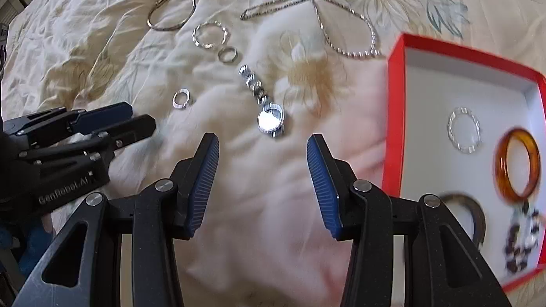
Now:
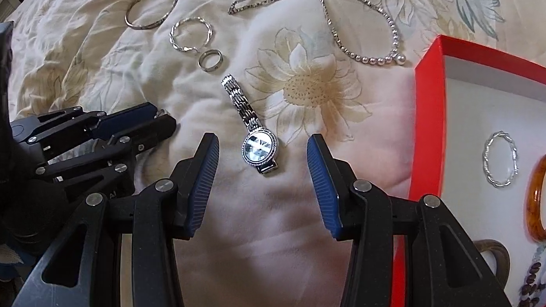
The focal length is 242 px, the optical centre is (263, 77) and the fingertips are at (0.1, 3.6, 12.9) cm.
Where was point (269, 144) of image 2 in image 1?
[279, 115]
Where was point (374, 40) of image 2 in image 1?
[356, 40]
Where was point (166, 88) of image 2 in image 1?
[188, 75]
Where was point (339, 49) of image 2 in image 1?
[329, 47]
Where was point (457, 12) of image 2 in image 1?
[427, 17]
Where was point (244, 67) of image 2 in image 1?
[256, 60]
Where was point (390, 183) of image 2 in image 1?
[370, 144]
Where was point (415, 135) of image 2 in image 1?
[388, 109]
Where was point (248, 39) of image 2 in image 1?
[258, 40]
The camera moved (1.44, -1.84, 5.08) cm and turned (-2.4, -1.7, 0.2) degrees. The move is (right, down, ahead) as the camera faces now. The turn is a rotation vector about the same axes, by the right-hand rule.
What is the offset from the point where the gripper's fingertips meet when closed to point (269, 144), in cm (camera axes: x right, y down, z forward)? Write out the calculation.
Match in image 1: (279, 115)
Lens distortion: small
Without the rotation = (279, 115) rotated by (2.4, 1.7, -0.2) degrees = (286, 105)
Parallax in y = 105 − 144 = -39 px
Pixels from centre = 105 − 77 = 28 px
Depth = (focal length × move down − pixels from centre × move ahead) / parallax = (242 × (-1.84) − 28 × 5.08) / (-39) = (-445.28 − 142.24) / (-39) = -587.52 / (-39) = 15.1 cm
Right of the camera = (x − centre x) × depth / focal length = (269 − 263) × 15.1 / 242 = 0.4 cm
Down from the camera = (y − centre y) × depth / focal length = (144 − 77) × 15.1 / 242 = 4.2 cm
From the fingertips = (right, down, depth) − fingertips = (0.4, 4.2, 15.1) − (0.1, 3.6, 12.9) = (0.3, 0.6, 2.2) cm
Would the fingertips close on that exact spot? no
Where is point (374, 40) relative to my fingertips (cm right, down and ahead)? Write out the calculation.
Match in image 1: (356, 40)
Lens distortion: too large to triangulate
Depth by eye ≈ 16.9 cm
Right of the camera ≈ 8.4 cm
Down from the camera ≈ -2.8 cm
From the fingertips = (right, down, depth) − fingertips = (8.4, -2.8, 16.9) − (0.1, 3.6, 12.9) = (8.3, -6.4, 4.0) cm
Would the fingertips close on that exact spot? no
